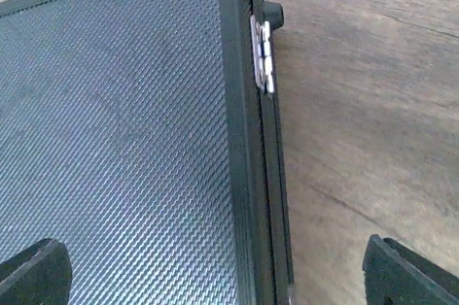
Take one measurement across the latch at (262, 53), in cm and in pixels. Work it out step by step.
Physical size ≈ 2.8 cm
Endpoints: (260, 23), (265, 92)
Apparent size = √((265 - 260)² + (92 - 23)²) = 69 px
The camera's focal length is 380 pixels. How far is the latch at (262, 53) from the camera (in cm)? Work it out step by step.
Depth = focal length × physical size / apparent size = 380 × 2.8 / 69 = 15.4 cm
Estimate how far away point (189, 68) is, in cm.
13.8
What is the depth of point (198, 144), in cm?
13.2
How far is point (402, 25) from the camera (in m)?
0.17
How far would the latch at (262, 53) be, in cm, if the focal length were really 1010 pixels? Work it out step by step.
Depth = focal length × physical size / apparent size = 1010 × 2.8 / 69 = 41.0 cm
